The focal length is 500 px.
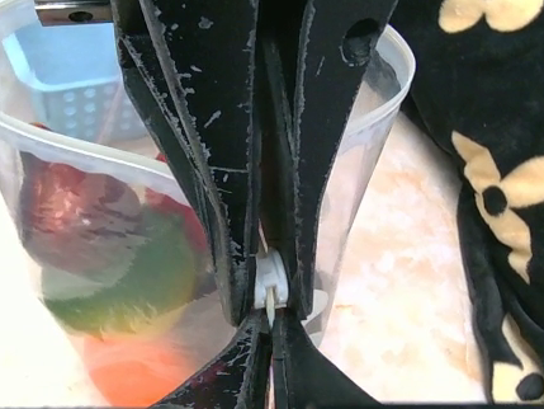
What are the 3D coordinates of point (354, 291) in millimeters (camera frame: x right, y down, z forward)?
(72, 76, 429)

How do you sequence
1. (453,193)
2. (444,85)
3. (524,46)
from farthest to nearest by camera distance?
1. (453,193)
2. (444,85)
3. (524,46)

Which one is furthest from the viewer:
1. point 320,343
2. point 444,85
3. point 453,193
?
point 453,193

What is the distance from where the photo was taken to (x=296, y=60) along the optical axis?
94mm

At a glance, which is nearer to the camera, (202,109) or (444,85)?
(202,109)

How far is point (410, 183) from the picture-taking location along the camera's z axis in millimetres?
523

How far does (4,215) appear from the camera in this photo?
37.3 cm

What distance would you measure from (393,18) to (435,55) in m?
0.070

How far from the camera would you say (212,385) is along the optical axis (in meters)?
0.086

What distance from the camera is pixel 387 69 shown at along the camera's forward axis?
0.655 feet

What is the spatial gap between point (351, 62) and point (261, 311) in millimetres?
68

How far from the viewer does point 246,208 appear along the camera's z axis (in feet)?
0.364

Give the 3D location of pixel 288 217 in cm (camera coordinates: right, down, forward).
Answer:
(0.4, 0.3, 11.8)

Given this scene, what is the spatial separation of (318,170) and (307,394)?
4.9 centimetres

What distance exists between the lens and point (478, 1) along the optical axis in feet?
1.497

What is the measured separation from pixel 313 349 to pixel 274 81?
5.6cm

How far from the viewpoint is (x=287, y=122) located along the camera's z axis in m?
0.104

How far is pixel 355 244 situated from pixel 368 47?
37.3 centimetres

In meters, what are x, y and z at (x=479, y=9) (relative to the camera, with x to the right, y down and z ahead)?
(0.187, -0.174, 0.454)

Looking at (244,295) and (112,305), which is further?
(112,305)

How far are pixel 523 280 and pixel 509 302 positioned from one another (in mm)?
31

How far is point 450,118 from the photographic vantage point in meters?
0.487

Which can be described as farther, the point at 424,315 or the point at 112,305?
the point at 424,315
